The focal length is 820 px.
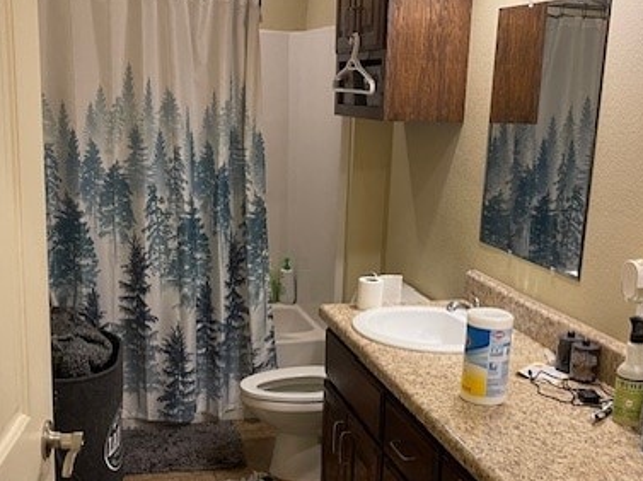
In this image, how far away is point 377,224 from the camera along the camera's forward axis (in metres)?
3.59

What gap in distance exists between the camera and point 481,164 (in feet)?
8.89

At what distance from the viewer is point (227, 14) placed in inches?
136

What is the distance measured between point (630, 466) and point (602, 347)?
0.51 m

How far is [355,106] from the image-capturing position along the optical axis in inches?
119

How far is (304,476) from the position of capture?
3.23 m

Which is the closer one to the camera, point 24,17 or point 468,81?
point 24,17

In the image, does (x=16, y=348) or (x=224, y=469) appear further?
(x=224, y=469)

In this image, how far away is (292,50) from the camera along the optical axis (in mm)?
4250

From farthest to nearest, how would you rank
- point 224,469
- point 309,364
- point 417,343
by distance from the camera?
point 309,364, point 224,469, point 417,343

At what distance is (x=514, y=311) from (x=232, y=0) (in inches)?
71.4

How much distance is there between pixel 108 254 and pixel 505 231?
1724 mm

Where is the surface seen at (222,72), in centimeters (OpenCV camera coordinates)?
(-41, -70, 348)

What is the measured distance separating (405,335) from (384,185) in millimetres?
1126

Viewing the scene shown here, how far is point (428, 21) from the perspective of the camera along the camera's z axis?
2.72m

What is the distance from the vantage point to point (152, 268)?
3507mm

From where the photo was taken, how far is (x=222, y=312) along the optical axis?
3637mm

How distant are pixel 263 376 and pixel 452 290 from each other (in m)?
0.89

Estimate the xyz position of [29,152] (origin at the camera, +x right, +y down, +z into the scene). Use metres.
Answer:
(-0.42, -0.13, 1.21)

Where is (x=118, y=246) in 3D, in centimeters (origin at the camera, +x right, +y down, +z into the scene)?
(-85, 3, 347)

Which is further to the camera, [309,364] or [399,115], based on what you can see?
[309,364]

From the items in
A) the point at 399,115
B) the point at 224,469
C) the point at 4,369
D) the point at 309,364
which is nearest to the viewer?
the point at 4,369

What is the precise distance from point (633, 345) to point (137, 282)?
2292mm
